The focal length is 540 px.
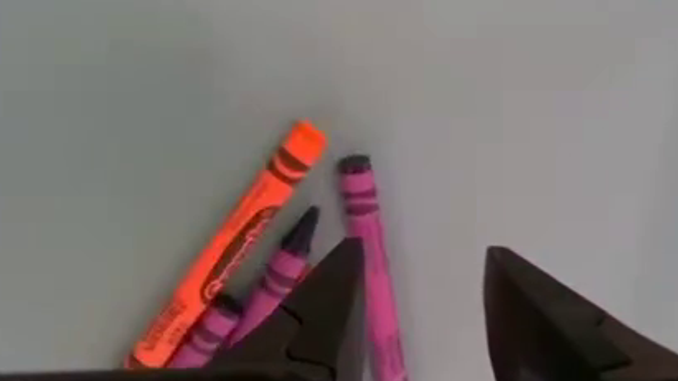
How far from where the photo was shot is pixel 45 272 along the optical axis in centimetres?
12.6

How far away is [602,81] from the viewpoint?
0.519 ft

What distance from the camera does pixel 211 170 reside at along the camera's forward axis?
0.13 m

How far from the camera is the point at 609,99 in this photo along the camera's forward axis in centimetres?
16.1

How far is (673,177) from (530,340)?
13.8 centimetres

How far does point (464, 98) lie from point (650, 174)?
3.23 inches

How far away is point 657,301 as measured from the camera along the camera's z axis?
198 millimetres

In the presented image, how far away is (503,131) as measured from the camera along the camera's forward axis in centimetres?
15.2

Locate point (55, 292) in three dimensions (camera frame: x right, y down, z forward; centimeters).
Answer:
(-6.5, 2.3, 12.7)

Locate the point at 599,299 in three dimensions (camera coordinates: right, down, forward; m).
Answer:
(0.094, 0.039, 0.187)

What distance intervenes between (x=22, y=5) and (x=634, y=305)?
0.21 metres

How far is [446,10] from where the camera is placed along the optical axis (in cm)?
13.6

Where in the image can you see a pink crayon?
[375, 289]

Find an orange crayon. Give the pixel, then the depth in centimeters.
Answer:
[231, 246], 13.2 centimeters

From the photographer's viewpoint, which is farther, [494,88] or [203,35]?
[494,88]

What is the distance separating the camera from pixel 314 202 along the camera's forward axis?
140 millimetres

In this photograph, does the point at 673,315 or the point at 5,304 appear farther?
the point at 673,315

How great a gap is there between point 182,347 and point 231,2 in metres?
0.09

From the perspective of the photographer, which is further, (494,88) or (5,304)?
(494,88)
